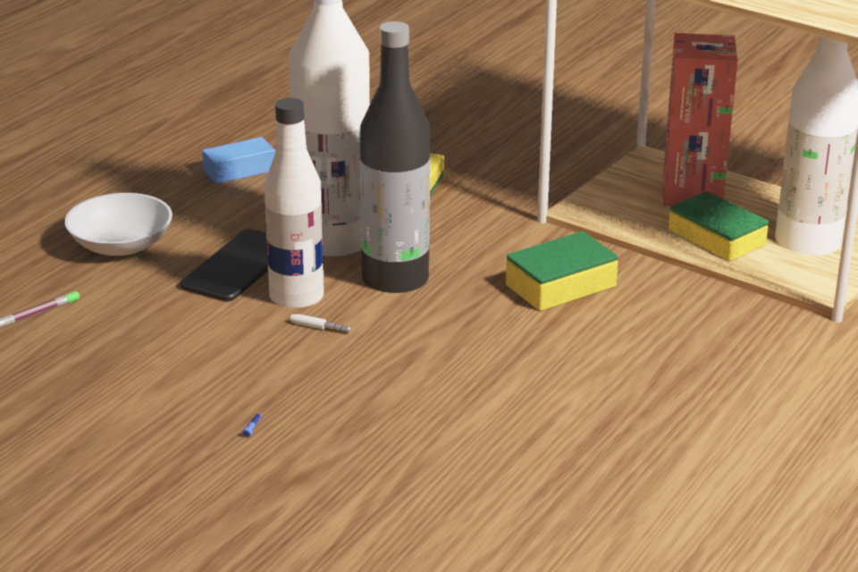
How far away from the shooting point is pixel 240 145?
2.259m

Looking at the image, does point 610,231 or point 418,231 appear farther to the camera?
point 610,231

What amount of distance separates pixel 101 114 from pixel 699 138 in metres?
0.807

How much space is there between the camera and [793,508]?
167.3 cm

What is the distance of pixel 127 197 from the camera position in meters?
2.133

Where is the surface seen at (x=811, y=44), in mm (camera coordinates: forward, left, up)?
(2622, -556, 351)

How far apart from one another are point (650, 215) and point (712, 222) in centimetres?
10.4

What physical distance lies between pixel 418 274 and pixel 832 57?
511 mm

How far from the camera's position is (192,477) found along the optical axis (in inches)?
67.31

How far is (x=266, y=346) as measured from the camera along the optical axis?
75.19 inches

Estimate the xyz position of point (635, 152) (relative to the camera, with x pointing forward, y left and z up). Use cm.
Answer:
(229.3, -26.3, 17.0)

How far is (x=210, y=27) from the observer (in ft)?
8.743

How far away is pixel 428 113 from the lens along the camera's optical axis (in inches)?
94.97

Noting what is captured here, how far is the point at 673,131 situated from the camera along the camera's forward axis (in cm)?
211.7

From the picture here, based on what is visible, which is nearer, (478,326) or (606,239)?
(478,326)

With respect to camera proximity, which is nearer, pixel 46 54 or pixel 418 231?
pixel 418 231

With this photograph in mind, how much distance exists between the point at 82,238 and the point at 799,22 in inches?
32.39
